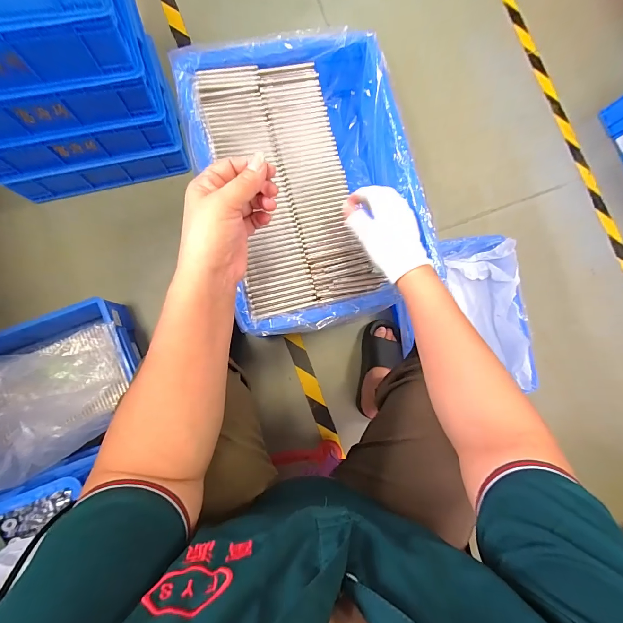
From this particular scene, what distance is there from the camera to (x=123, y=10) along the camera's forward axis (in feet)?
1.679

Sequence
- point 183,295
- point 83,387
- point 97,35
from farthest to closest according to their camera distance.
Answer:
point 83,387, point 97,35, point 183,295

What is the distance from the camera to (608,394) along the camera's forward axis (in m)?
0.989

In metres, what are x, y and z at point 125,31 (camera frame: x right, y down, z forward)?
(-0.299, -0.448, 0.504)

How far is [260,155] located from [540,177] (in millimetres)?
1018

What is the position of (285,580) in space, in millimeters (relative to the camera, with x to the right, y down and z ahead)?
(-16, 164, 192)

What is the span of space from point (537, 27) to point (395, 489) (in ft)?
5.249

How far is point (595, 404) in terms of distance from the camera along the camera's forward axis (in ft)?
3.231

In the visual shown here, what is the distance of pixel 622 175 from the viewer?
963mm

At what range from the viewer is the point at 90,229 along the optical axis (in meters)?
0.855

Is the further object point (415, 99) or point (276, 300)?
point (415, 99)

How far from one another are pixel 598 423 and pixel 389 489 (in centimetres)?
97.0

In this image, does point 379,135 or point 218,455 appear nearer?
point 218,455

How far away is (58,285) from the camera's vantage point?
84.1 centimetres

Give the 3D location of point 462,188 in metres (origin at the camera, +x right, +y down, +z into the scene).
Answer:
(0.442, -0.359, 0.918)

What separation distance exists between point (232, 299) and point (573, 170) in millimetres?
1142

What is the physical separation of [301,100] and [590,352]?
113.4cm

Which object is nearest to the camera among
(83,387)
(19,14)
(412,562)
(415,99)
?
(412,562)

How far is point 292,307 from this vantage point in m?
0.437

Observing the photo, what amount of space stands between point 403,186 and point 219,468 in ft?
1.489

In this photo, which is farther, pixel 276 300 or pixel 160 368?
pixel 276 300

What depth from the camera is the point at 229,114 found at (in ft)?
1.490

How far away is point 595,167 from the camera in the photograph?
3.318 feet
